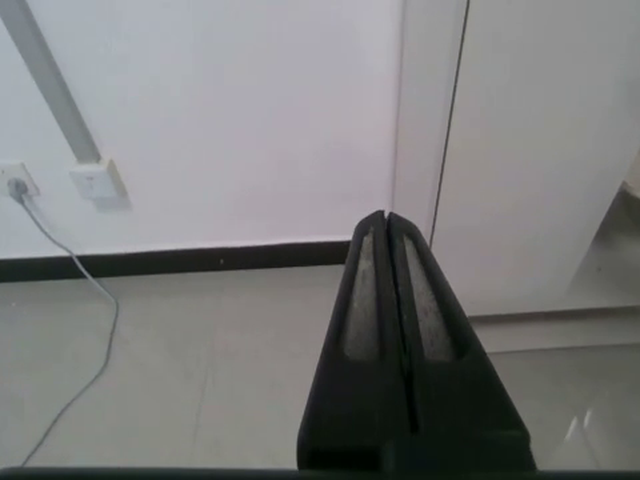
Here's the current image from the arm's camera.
farther target (the spot at pixel column 518, row 111, the spot at pixel column 174, row 447)	the spot at pixel column 174, row 447
farther target (the spot at pixel column 254, row 94, the spot at pixel column 540, row 92)	the spot at pixel column 254, row 94
farther target (the spot at pixel column 512, row 87, the spot at pixel column 510, row 180)	the spot at pixel column 510, row 180
the spot at pixel column 107, row 68 distance from viewpoint	30.3in
